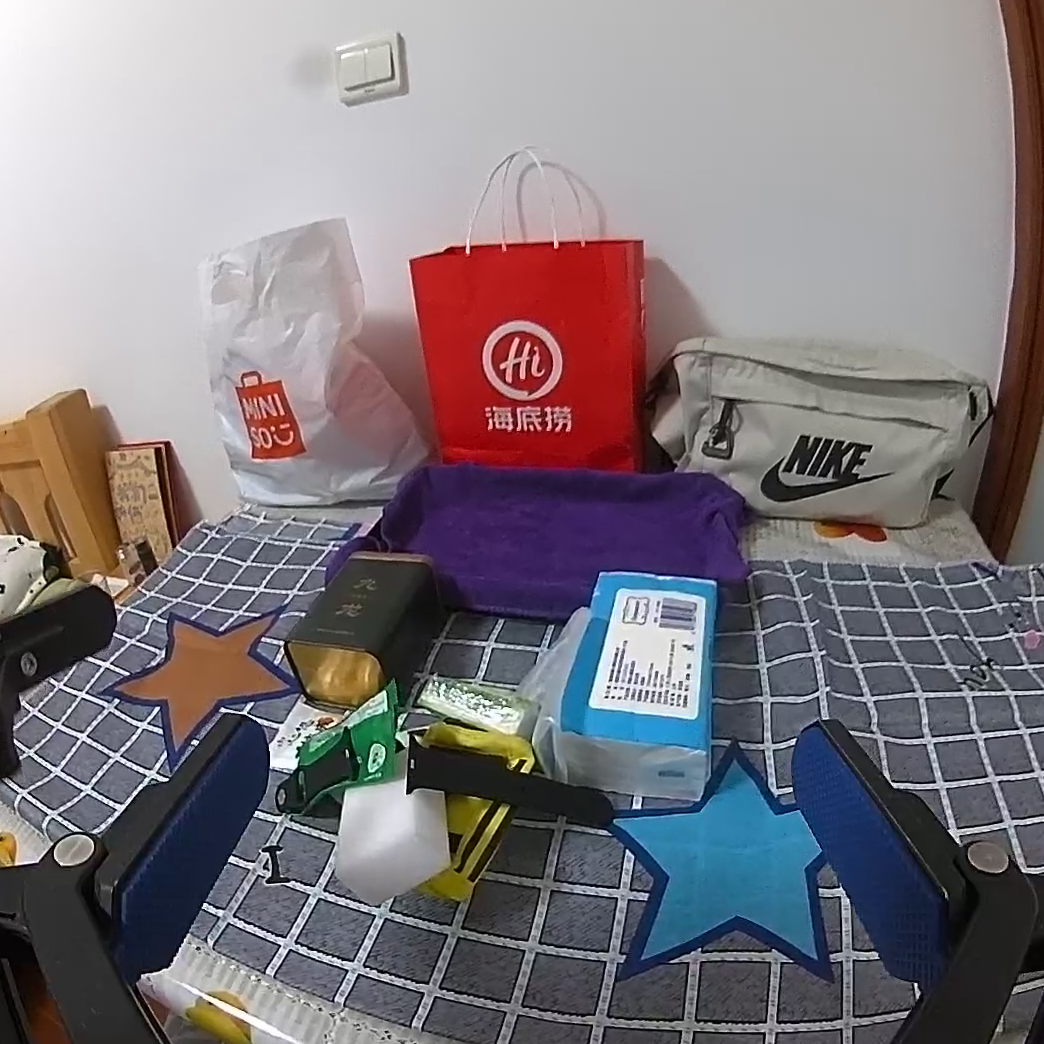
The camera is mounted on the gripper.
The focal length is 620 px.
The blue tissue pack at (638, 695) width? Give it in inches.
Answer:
3
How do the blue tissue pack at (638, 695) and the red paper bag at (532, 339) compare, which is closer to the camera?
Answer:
blue tissue pack
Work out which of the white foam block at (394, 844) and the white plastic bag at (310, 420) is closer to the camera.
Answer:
white foam block
